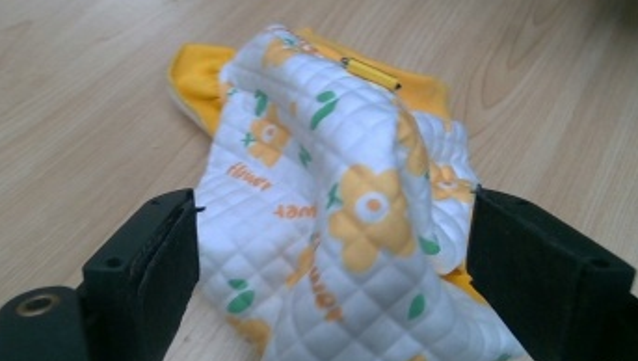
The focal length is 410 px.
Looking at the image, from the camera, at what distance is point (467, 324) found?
13.0 centimetres

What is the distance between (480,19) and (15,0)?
315 mm

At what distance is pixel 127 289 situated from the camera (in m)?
0.063

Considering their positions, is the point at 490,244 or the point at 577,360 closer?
the point at 577,360

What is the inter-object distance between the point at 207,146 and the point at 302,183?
0.262 feet

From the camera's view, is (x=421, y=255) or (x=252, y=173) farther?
(x=252, y=173)

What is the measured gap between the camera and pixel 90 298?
0.063 m

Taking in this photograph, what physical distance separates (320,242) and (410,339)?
0.039 metres

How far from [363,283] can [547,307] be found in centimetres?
4.8

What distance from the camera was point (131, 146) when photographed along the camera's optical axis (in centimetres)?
22.0

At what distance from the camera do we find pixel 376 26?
10.80 inches

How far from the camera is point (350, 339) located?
4.56 inches

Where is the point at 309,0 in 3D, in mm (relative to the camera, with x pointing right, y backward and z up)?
(-7, -280, 123)

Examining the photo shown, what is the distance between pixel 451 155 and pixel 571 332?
0.145m

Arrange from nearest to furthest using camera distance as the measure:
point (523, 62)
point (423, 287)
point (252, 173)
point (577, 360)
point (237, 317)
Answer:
point (577, 360)
point (423, 287)
point (237, 317)
point (252, 173)
point (523, 62)

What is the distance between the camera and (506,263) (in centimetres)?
8.9

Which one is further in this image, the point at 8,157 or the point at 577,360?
the point at 8,157

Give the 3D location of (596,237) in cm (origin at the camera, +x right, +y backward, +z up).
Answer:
(14.4, -21.9, -3.0)

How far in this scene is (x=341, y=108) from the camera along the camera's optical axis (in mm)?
134

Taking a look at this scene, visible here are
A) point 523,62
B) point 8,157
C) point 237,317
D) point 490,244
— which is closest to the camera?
point 490,244

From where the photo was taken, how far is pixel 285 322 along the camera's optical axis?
12.4 centimetres

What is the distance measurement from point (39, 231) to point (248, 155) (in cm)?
11.5

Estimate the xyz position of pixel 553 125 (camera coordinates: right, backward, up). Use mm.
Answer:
(138, -249, 32)
